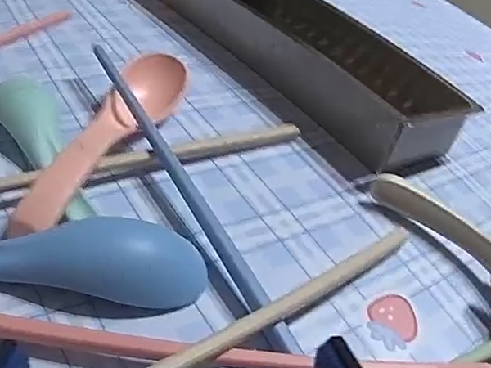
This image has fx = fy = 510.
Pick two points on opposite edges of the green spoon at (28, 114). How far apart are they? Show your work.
True span ≈ 3.7 cm
Edges: (0, 151), (47, 91)
Span in pixels = √((47 - 0)² + (151 - 91)²) = 76 px
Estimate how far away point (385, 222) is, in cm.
23.5
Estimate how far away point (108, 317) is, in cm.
17.2
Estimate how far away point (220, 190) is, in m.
0.231
